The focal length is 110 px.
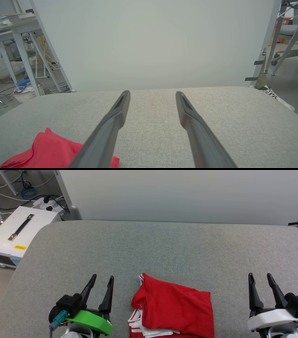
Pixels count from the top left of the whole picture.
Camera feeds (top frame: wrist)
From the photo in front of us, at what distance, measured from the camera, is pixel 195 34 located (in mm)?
559

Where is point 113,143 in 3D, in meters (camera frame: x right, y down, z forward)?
(-0.022, 0.038, 0.072)

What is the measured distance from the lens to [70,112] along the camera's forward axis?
385 millimetres

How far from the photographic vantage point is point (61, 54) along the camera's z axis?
72.8 centimetres

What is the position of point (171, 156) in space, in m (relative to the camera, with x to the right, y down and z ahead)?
(0.044, 0.144, 0.223)

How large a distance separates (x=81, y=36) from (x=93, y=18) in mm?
137

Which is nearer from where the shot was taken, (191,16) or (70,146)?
(70,146)

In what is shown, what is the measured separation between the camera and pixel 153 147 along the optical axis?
0.798 ft

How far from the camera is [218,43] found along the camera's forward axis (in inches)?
22.07

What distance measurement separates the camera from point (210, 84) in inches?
26.40

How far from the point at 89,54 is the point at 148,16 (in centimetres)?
41.5

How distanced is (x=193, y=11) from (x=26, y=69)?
1404 millimetres

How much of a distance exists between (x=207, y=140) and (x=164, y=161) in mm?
195

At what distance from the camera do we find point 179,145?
24.1 centimetres

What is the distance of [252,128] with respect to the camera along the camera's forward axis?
0.848 ft

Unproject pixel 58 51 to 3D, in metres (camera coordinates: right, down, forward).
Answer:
(-0.577, -0.206, 0.718)

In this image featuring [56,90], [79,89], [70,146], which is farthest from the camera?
[56,90]

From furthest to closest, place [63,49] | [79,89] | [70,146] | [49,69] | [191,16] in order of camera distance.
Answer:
[49,69], [79,89], [63,49], [191,16], [70,146]

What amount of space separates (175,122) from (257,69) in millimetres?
615

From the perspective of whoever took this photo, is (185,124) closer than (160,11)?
Yes

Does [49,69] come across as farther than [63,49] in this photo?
Yes

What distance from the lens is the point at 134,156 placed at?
230 millimetres

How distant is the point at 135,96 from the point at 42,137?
0.913 feet
